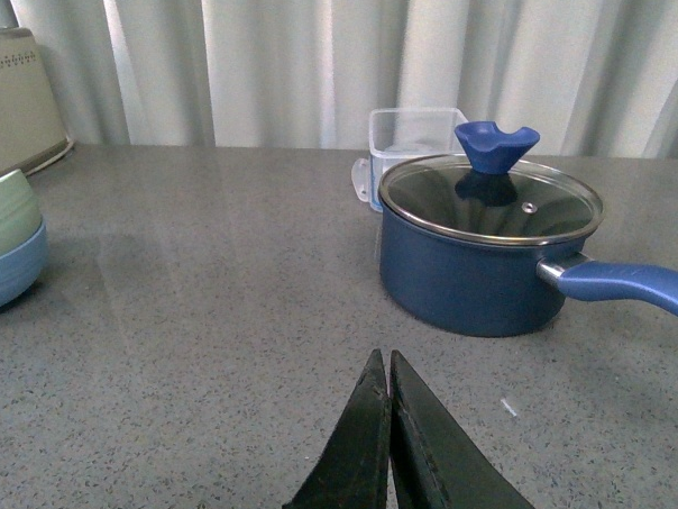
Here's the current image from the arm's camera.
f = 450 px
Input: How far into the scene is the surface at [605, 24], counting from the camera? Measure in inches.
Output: 25.2
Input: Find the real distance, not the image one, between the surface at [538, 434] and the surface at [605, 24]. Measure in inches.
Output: 24.9
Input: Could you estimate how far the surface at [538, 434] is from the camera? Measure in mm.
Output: 268
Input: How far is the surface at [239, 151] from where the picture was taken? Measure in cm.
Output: 73.8
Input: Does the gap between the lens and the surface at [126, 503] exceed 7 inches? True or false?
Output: true
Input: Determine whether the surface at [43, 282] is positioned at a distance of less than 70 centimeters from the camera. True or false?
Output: true
